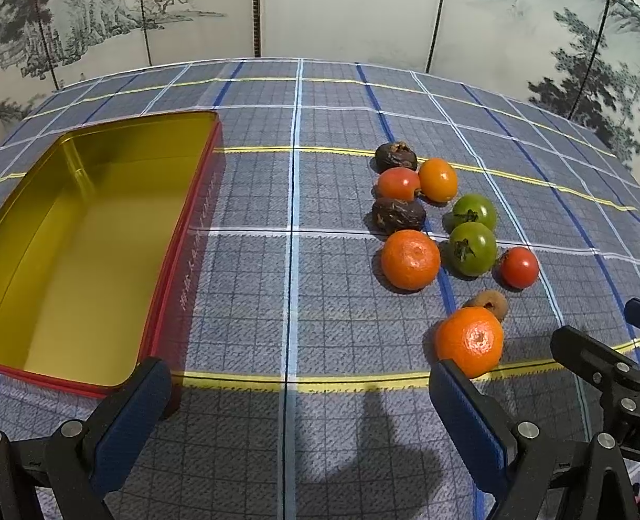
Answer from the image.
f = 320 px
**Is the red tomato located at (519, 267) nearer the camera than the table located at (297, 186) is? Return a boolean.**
True

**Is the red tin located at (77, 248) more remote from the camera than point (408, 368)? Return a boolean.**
True

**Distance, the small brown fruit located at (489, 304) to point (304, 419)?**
13 cm

